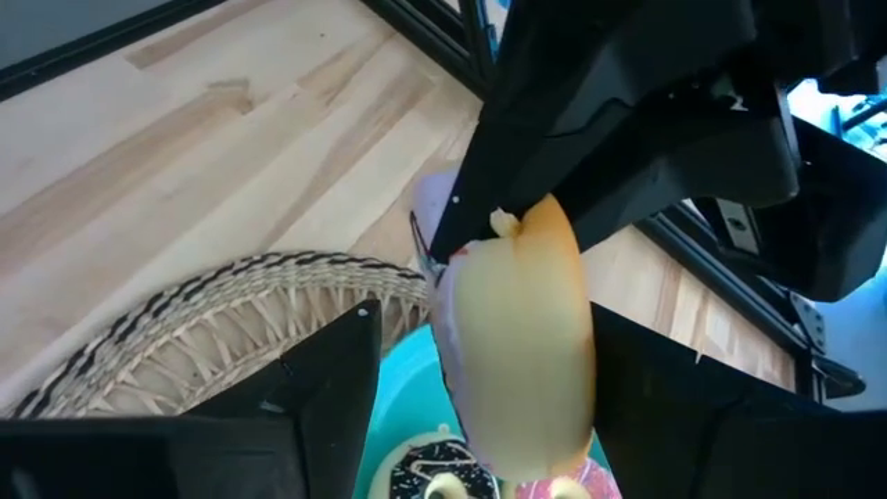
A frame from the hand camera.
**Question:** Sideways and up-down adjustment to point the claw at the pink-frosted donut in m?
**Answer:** 0.099 m to the right, 0.214 m down.

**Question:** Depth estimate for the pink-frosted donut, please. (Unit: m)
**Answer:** About 0.324 m.

